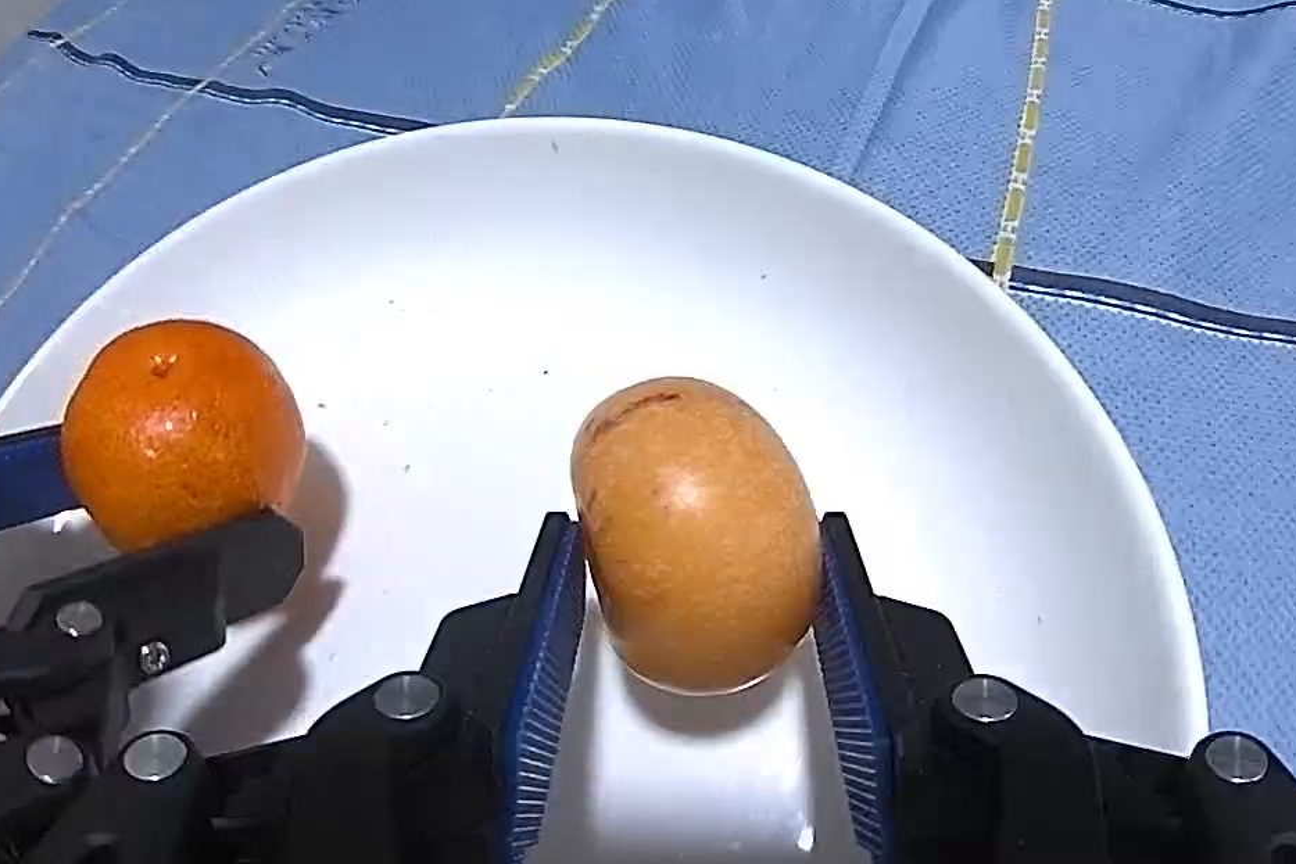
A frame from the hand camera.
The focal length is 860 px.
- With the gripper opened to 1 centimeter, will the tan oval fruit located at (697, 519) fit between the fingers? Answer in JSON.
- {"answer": false}
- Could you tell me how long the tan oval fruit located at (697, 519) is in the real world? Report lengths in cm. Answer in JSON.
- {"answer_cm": 4.2}
